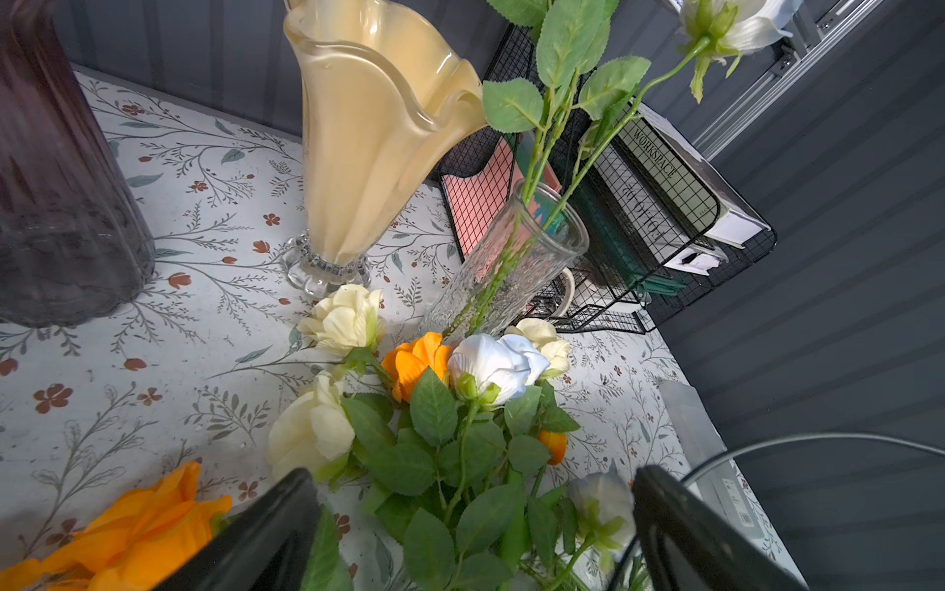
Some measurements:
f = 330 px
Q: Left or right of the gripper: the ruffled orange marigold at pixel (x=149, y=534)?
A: Left.
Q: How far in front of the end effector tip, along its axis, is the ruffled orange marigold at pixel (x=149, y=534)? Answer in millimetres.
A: Roughly 36 mm.
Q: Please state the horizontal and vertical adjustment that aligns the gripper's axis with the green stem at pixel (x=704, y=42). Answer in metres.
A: Right: 0.189 m / up: 0.139 m.
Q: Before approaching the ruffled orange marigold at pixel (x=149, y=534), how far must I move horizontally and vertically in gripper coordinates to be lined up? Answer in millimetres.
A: Left: 163 mm / down: 88 mm.
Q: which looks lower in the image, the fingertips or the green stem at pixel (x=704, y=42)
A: The fingertips.
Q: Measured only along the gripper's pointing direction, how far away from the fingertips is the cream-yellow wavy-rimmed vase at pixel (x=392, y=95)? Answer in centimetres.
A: Roughly 15.3 cm.
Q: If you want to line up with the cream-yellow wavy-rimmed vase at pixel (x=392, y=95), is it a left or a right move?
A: Left.
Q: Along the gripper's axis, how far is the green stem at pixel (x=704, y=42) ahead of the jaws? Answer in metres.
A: Roughly 0.264 m.
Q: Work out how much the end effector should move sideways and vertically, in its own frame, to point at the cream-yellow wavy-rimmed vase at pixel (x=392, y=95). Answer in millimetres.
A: Left: 45 mm / up: 98 mm.
